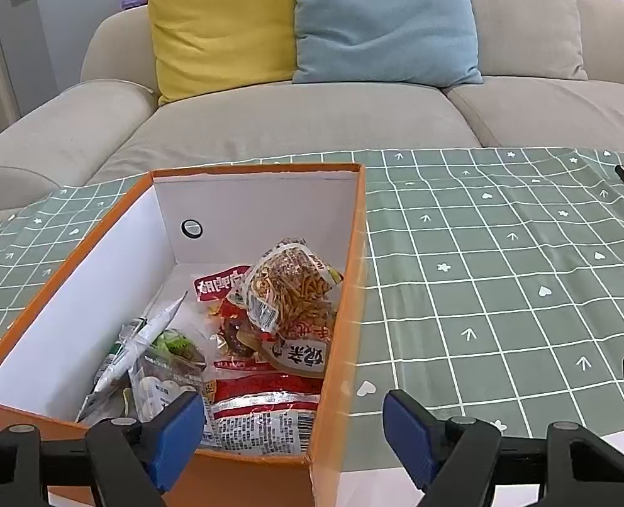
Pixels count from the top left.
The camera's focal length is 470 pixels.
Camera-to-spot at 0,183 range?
The spot at 0,183 is at a depth of 73.1 centimeters.

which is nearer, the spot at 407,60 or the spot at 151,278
Comparing how far the spot at 407,60 and the spot at 151,278 are from the camera, the nearer is the spot at 151,278.

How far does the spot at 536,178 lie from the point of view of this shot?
From the viewpoint of this photo, the spot at 536,178 is 62.0 centimeters away.

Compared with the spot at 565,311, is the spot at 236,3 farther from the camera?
Yes

